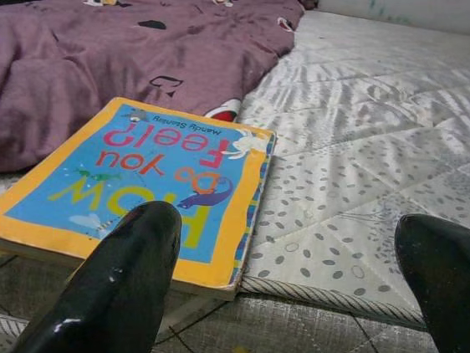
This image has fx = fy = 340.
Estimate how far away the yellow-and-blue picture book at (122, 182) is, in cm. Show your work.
Physical size: about 17.0 cm
Endpoints: (39, 163), (257, 214)
Size in the image = sqrt((257 - 39)^2 + (214 - 163)^2) = 224 px
Depth = focal length * physical size / size in the image = 340 * 17.0 / 224 = 25.8 cm
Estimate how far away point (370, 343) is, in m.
0.211
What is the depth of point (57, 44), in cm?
34.8
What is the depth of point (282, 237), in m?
0.260
